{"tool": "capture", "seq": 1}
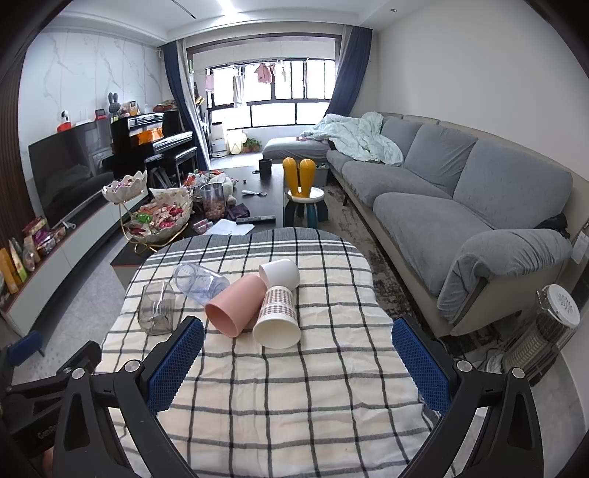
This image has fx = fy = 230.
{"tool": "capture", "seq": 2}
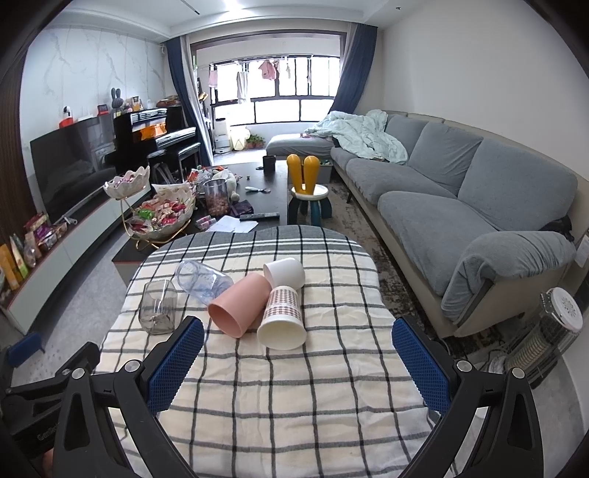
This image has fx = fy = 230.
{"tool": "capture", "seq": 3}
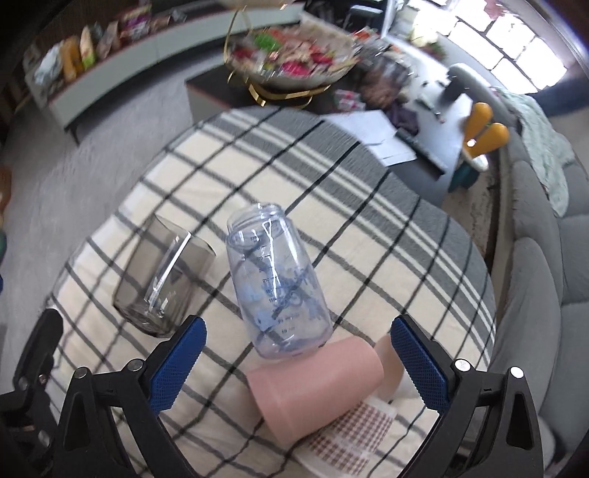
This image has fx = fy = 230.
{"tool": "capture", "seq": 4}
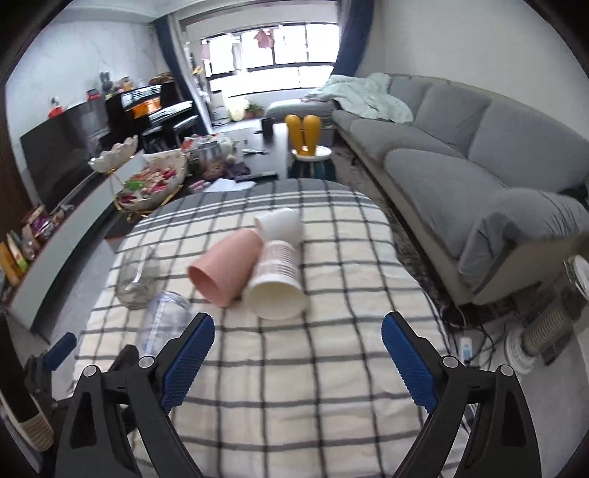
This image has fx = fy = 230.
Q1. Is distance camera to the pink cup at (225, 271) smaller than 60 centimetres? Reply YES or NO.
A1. YES

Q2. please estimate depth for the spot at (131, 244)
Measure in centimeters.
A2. approx. 41.8 centimetres

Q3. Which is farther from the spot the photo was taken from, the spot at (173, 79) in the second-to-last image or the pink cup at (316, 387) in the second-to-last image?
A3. the spot at (173, 79) in the second-to-last image

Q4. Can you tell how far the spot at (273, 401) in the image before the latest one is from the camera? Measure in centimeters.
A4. approx. 13.5 centimetres

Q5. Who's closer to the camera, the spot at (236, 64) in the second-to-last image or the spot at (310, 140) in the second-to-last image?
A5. the spot at (310, 140) in the second-to-last image

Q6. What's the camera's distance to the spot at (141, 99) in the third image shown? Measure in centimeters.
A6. approx. 85.3 centimetres

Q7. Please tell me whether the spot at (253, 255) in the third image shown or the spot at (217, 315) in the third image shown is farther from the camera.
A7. the spot at (217, 315) in the third image shown

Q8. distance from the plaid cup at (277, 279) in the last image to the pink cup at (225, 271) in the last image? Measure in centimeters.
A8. approx. 7.4 centimetres

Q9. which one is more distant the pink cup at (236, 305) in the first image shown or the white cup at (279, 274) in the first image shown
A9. the white cup

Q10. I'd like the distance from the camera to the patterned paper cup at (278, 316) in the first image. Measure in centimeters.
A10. approx. 31.7 centimetres

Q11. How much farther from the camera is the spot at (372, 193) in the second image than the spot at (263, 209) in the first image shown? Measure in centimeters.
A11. 25.3 centimetres

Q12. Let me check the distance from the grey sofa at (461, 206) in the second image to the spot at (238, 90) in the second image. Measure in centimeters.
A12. approx. 419.5 centimetres

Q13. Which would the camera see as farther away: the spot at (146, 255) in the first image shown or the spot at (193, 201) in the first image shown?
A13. the spot at (193, 201) in the first image shown

